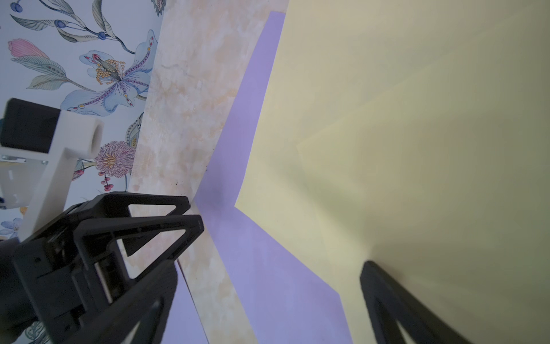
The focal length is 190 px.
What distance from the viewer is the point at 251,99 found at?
0.171 m

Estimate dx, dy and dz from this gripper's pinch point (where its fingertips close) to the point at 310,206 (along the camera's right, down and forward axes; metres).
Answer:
(0.026, -0.027, 0.027)

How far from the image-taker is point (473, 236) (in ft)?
0.239

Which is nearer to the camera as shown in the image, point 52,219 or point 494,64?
point 494,64

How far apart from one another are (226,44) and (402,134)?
0.196 meters

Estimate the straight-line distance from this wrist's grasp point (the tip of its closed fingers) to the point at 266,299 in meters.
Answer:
0.060

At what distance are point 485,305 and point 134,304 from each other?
125 mm

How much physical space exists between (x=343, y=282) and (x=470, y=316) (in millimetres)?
48

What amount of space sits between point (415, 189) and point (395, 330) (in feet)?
0.184

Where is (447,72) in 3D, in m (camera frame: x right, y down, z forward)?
(0.076, -0.037, 0.082)

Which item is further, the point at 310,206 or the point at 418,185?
the point at 310,206

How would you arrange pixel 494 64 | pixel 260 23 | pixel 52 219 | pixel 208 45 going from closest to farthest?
pixel 494 64, pixel 52 219, pixel 260 23, pixel 208 45

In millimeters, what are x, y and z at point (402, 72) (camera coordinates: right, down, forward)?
(65, -42, 93)

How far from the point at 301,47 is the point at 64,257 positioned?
187mm

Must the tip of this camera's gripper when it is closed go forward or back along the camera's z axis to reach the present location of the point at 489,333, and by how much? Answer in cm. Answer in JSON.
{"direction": "back", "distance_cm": 2.7}

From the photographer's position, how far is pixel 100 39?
37.7 centimetres

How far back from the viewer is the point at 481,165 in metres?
0.073

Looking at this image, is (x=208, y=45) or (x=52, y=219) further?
(x=208, y=45)

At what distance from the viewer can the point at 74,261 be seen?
10.5 cm

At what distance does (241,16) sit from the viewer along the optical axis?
19.7 centimetres

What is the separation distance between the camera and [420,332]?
0.063 meters

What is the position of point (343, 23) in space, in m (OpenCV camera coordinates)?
(0.045, -0.081, 0.117)

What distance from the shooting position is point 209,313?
18.7cm

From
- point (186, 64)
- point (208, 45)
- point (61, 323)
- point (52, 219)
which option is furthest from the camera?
point (186, 64)

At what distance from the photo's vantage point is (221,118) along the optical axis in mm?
205

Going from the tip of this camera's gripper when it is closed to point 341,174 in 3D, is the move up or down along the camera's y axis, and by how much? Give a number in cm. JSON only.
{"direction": "up", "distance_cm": 4.6}

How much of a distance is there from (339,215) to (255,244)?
0.242 feet
